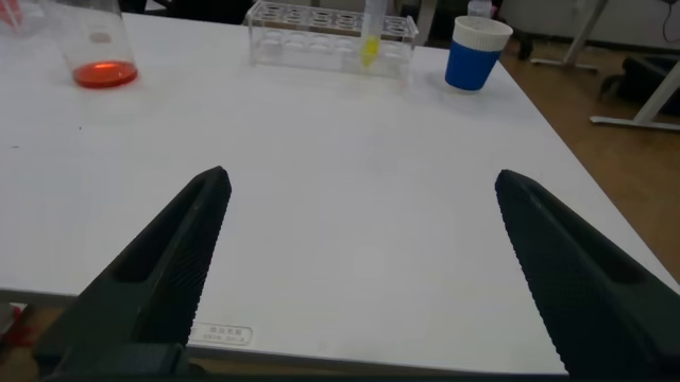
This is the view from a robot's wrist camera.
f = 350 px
### Give the depth of the spot at 321,178 relative to the camera. Use a full sentence.
The depth of the spot at 321,178 is 34.5cm.

### Which lies at the greater depth: the spot at 396,336 or the spot at 130,204? Use a full sentence.
Of the spot at 396,336 and the spot at 130,204, the camera is farther from the spot at 130,204.

### Estimate how far from the lens the spot at 48,202 is. Use a full sentence.
From the look of it, the spot at 48,202 is 28.8cm from the camera.

